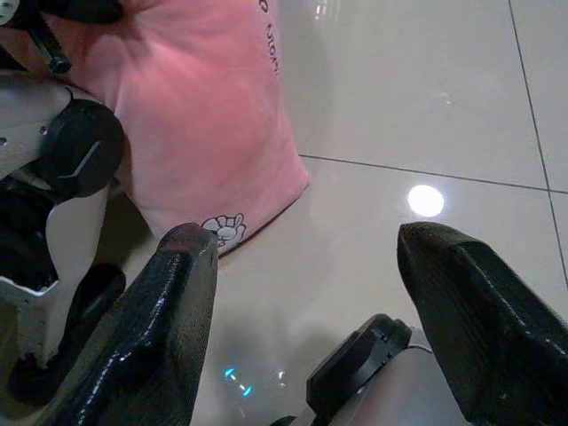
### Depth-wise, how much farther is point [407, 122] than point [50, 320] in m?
0.228

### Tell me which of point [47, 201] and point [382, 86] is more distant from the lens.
point [382, 86]

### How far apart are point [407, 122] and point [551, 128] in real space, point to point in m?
0.259

